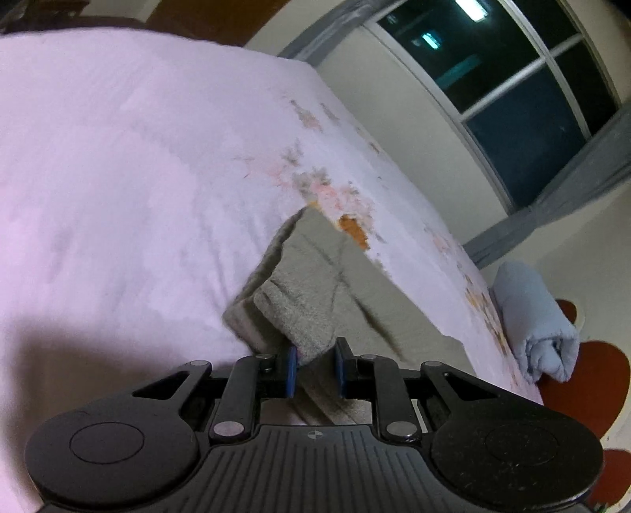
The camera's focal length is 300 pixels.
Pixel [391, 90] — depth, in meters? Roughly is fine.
Estimated at 1.39 meters.
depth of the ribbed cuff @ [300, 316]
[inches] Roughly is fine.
The depth is 6 inches.
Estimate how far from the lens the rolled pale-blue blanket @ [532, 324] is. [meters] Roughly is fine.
0.98 meters, roughly.
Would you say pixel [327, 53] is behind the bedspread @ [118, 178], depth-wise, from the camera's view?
yep
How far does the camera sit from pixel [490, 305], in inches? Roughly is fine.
45 inches.
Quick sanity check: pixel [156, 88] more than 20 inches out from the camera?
nope
